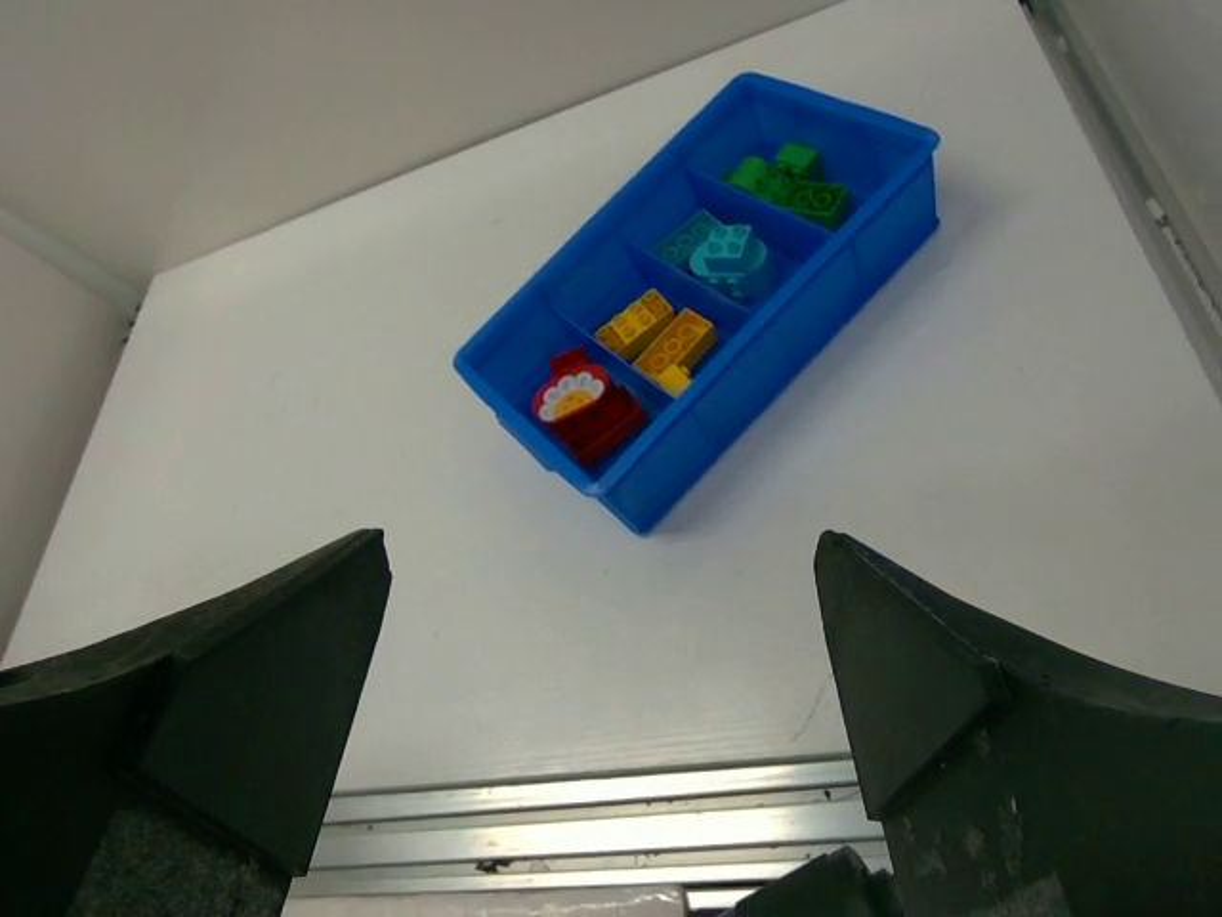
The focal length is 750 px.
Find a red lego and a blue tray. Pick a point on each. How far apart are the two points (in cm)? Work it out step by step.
Red lego: pixel (587, 411), depth ≈ 55.0 cm
Blue tray: pixel (881, 153), depth ≈ 55.4 cm
Gap across the image ≈ 29.1 cm
Depth gap = 55.4 - 55.0 = 0.4 cm
Total distance = sqrt(gap across the image^2 + depth gap^2) = sqrt(29.1^2 + 0.4^2) = 29.1 cm
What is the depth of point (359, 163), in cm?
90.3
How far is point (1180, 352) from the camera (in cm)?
46.2
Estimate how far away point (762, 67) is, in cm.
74.3
